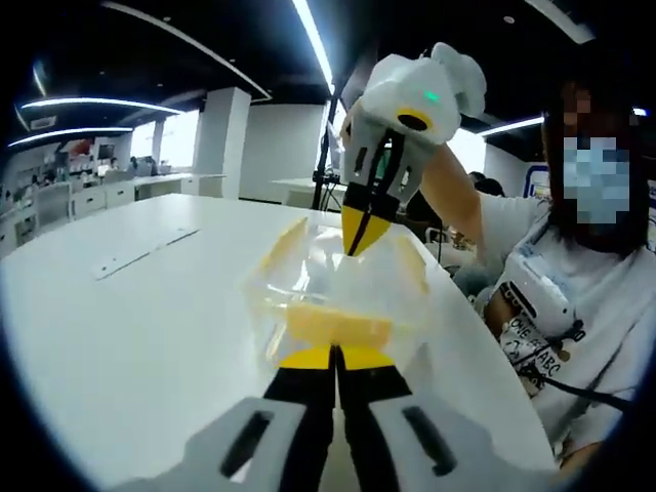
Estimate depth: the point at 263,356. Answer in cm. Round it.

17 cm.

Estimate depth: the point at 449,174. Answer in cm. Round it.

30 cm.

Estimate depth: the point at 201,301. Answer in cm. Round it.

22 cm.

